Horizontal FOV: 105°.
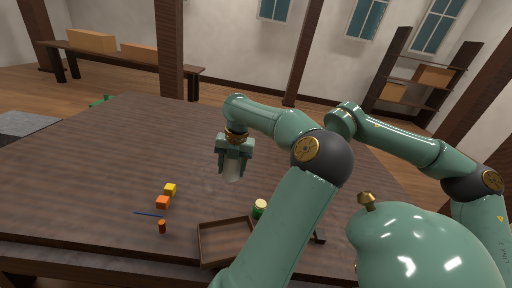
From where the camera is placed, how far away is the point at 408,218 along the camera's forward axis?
0.703 ft

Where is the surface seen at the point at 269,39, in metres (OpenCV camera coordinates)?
(0.359, -2.780, 5.229)

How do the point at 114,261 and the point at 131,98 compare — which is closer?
the point at 114,261

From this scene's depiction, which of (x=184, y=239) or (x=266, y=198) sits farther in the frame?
(x=266, y=198)

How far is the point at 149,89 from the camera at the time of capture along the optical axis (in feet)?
14.276

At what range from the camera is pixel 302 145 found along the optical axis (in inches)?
10.98

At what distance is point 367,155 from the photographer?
1783mm

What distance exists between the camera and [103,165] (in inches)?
43.21

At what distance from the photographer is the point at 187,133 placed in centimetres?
154.9

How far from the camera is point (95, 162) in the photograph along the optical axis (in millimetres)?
1106

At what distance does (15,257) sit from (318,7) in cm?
505.5

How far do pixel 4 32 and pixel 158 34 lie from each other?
13.152ft

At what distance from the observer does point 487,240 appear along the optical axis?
36.0cm

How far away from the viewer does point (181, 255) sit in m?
0.766

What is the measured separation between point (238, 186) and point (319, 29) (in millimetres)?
5356

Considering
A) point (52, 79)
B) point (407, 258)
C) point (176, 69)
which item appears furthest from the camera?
point (52, 79)

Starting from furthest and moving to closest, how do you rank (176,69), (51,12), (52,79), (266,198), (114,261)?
(51,12) > (52,79) > (176,69) > (266,198) > (114,261)

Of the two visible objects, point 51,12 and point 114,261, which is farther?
point 51,12

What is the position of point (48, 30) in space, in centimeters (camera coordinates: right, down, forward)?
(-413.0, -225.9, 391.2)

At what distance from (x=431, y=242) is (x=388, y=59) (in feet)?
19.500

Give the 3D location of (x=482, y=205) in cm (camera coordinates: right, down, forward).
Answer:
(43.4, 11.8, 37.7)

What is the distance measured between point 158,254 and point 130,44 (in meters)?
4.026

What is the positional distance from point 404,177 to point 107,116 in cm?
390.3
